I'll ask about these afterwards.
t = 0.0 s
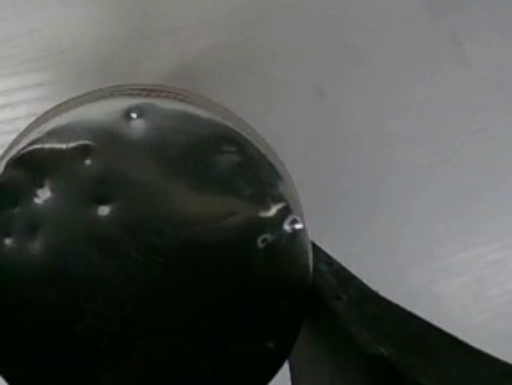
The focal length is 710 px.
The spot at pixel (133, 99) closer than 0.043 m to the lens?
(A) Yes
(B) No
B
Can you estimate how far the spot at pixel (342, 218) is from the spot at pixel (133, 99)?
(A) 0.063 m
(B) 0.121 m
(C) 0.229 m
C
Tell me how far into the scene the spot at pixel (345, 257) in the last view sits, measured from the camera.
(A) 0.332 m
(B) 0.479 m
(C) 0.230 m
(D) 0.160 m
A
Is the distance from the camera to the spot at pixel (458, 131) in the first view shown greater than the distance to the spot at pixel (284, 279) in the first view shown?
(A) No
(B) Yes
B
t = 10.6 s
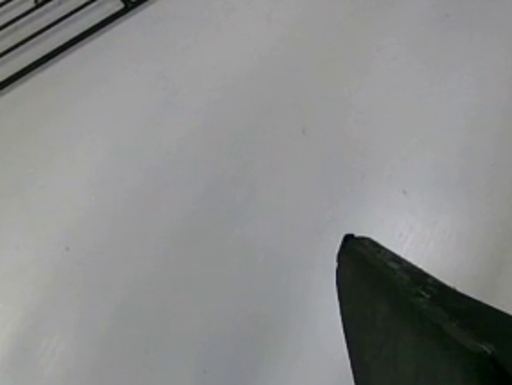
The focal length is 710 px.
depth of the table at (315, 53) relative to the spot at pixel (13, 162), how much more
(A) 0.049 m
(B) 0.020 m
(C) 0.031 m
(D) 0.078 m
D
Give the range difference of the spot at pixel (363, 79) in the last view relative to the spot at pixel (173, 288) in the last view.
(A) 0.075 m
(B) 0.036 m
A
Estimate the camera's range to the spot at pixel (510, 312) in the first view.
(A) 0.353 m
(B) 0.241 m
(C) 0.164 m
A
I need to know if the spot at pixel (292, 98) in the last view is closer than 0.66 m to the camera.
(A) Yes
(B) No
A
